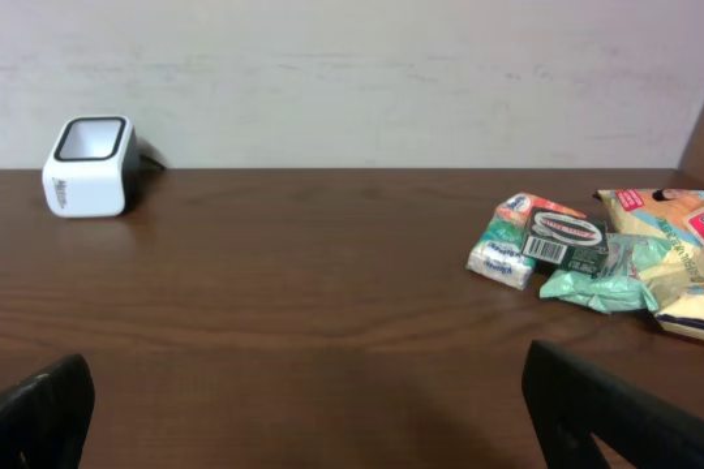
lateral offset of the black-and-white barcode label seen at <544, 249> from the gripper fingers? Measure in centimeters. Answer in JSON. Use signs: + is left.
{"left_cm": -21.4}
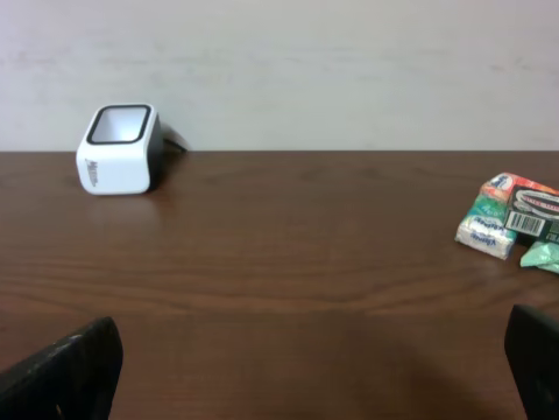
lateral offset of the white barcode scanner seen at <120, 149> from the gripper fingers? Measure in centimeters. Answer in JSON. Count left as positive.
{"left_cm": 23.0}
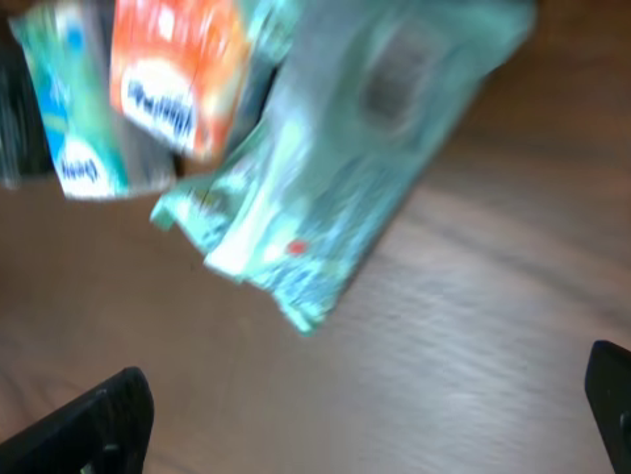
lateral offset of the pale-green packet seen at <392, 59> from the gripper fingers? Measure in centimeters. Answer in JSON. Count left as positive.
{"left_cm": -0.9}
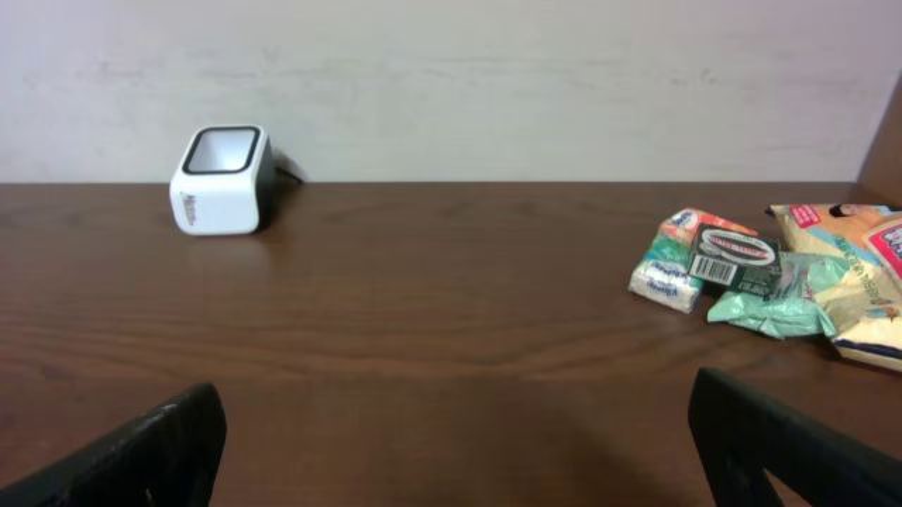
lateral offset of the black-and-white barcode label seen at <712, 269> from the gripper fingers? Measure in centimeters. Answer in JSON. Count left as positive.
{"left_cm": -21.4}
